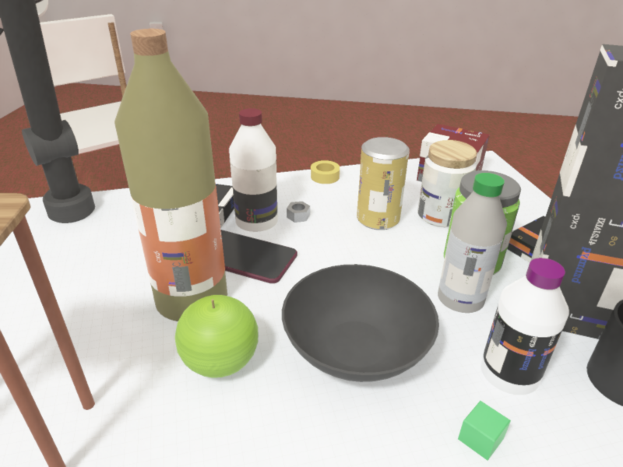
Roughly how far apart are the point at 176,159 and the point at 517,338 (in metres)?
0.360

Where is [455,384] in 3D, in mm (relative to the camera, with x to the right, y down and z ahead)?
(148, 155, 519)

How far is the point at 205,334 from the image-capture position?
18.82 inches

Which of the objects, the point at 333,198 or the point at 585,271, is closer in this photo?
the point at 585,271

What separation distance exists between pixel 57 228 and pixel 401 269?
50.0 centimetres

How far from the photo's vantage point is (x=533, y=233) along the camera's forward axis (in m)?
0.698

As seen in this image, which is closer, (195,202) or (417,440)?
(417,440)

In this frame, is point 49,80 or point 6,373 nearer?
point 6,373

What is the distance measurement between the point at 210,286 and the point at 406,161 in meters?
0.318

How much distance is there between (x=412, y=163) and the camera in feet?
3.033

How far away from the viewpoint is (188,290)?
1.841ft

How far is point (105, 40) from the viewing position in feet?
7.395

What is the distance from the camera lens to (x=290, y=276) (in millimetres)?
657

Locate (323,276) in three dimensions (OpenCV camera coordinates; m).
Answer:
(0.014, 0.051, 0.591)

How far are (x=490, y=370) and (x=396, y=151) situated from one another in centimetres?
31.2

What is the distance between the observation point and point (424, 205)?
0.747 m

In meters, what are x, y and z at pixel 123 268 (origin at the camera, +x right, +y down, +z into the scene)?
(-0.248, 0.047, 0.666)

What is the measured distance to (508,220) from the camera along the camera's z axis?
607 mm

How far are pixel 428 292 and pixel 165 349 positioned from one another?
322mm

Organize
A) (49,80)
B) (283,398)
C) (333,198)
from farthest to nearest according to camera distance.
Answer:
1. (333,198)
2. (49,80)
3. (283,398)

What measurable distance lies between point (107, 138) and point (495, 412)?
199.3 cm

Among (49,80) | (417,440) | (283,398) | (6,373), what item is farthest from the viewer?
(49,80)

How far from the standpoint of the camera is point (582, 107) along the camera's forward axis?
48.7 centimetres
